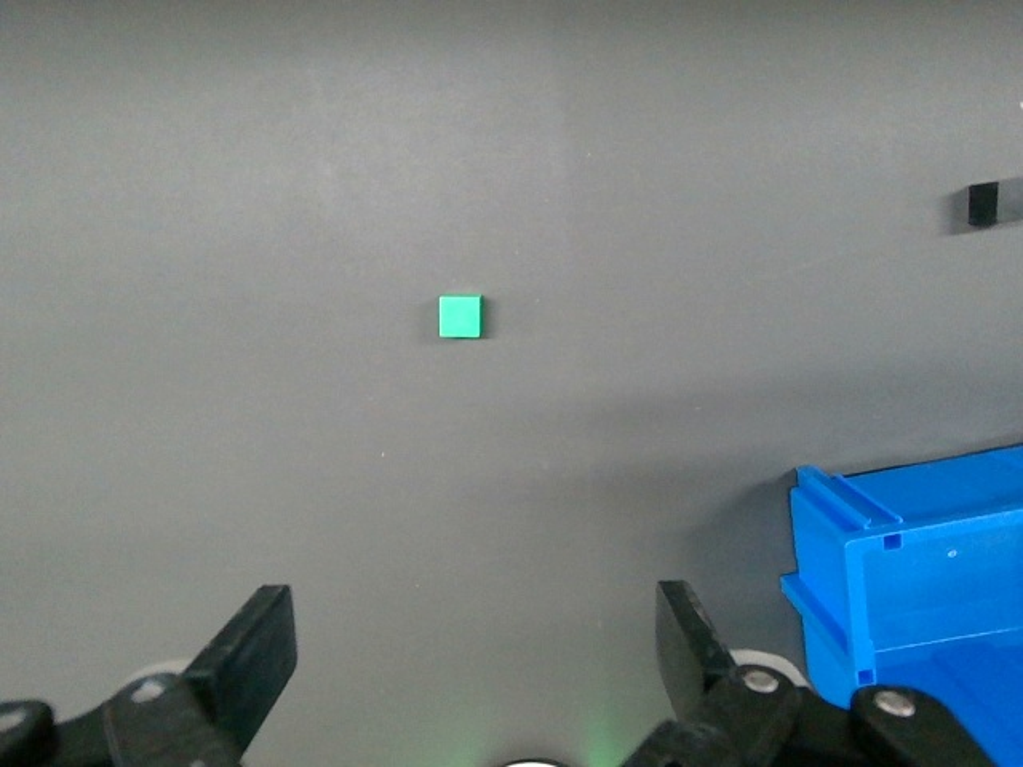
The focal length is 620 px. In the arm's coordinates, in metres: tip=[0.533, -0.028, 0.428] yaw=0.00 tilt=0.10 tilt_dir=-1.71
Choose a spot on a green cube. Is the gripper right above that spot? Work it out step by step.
Green cube: pixel (459, 312)
Where the gripper would land: (511, 369)
Error right in the picture ≈ -0.044 m
Error up in the picture ≈ 0.057 m
Picture right, in the arm's axes = (cos(yaw), sin(yaw)) = (cos(0.00), sin(0.00)) = (1.000, 0.000)
Picture up, in the arm's axes = (-sin(yaw), cos(yaw)) = (0.000, 1.000)
Move = error right · picture right + error up · picture up = -0.044 · (1.000, 0.000) + 0.057 · (0.000, 1.000) = (-0.044, 0.057) m
Target = tip + move = (0.533, -0.028) + (-0.044, 0.057) = (0.489, 0.029) m
Length of the move = √((-0.044)² + 0.057²) = 0.072 m
Lined up (within 0.02 m)? 0.072 ≥ 0.02, so no
